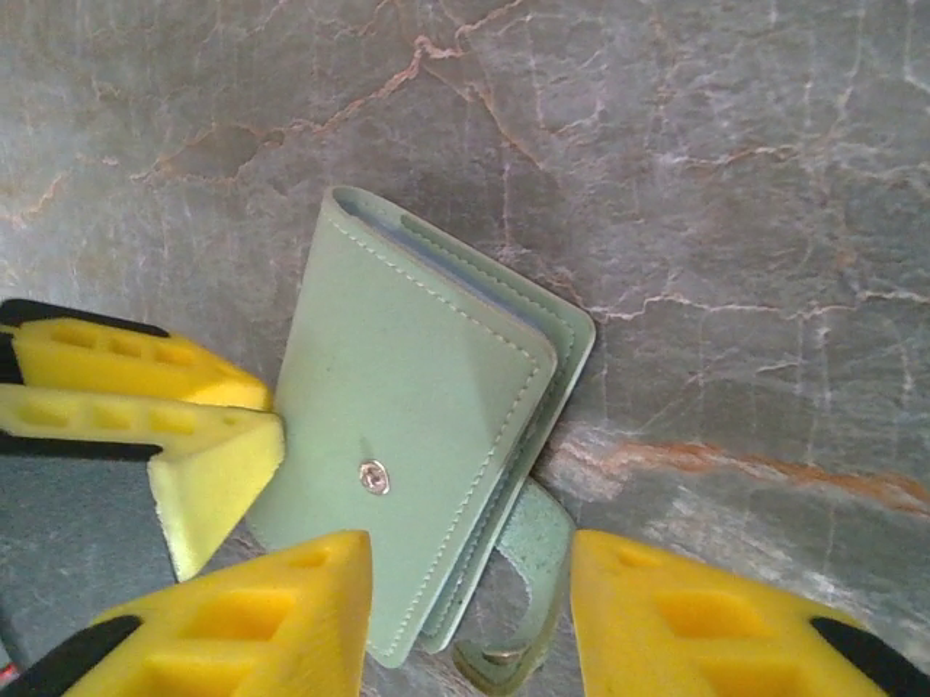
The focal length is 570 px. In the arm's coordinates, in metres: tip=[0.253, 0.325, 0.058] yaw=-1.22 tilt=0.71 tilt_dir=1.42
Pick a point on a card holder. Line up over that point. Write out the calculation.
Card holder: at (430, 369)
Spot straight below the gripper: (581, 483)
Gap right in the image ~ -0.025 m
Gap up in the image ~ 0.026 m
Image right, in the arm's axes = (cos(yaw), sin(yaw)) = (cos(-1.22), sin(-1.22)) = (0.344, -0.939)
Image up, in the arm's axes = (-sin(yaw), cos(yaw)) = (0.939, 0.344)
Move = gap right * image right + gap up * image up = -0.025 * (0.344, -0.939) + 0.026 * (0.939, 0.344) = (0.016, 0.032) m
Goal = tip + move = (0.253, 0.325) + (0.016, 0.032) = (0.269, 0.357) m
Length of the move = sqrt(0.016**2 + 0.032**2) = 0.036 m
Lined up before moving (within 0.02 m)? 0.036 >= 0.02, so no
